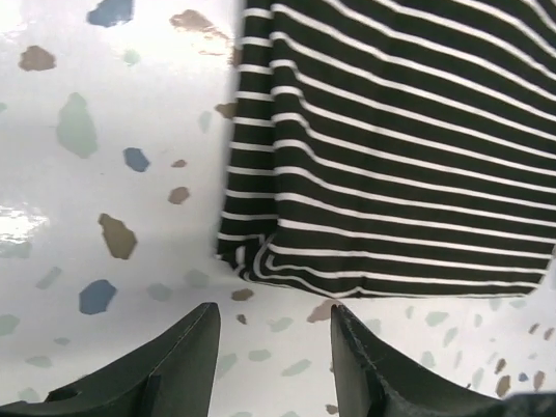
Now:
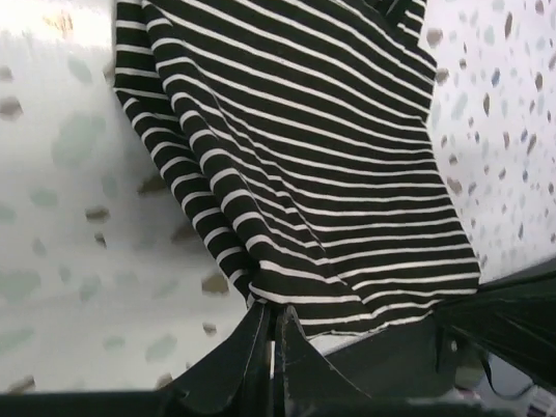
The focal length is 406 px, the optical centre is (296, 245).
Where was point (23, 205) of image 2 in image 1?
[177, 285]
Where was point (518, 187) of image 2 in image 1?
out of view
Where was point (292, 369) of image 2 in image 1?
on the gripper
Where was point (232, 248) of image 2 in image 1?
moved
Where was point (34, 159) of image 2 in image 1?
[193, 242]
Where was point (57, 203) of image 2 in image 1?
[207, 284]
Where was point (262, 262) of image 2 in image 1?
moved
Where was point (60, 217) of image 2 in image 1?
[208, 296]
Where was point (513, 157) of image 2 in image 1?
out of view
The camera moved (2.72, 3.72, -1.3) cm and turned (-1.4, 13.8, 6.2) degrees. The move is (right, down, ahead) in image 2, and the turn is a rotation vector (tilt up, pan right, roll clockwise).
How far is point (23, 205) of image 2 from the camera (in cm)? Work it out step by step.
In image 1: (177, 285)
Lens distortion: small
Corrected for the turn = (177, 285) rotated by (1.4, -13.8, -6.2) degrees = (66, 298)
Shift in y = 298 - 205 = 93 px
Pixels from centre = 298 - 245 = 53 px
Depth = (focal length * move down - pixels from centre * move ahead) / shift = (406 * 3.72 - 53 * (-1.3)) / 93 = (1510.32 - (-68.9)) / 93 = 1579.22 / 93 = 17.0 cm
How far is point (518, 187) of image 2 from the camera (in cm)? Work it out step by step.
In image 1: out of view, so can't triangulate
Depth ~ 46.5 cm
